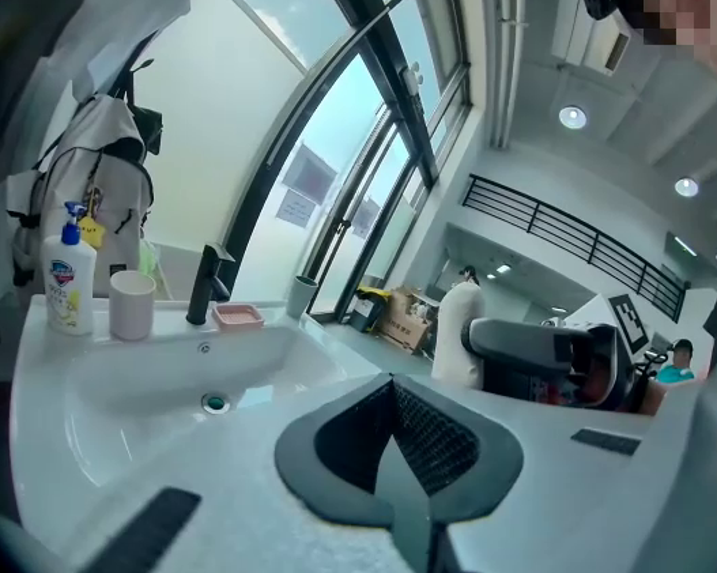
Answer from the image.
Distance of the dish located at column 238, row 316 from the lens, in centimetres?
49.7 centimetres
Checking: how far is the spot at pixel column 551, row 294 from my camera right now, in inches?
154.1 inches
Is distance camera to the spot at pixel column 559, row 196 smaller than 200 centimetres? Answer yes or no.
No
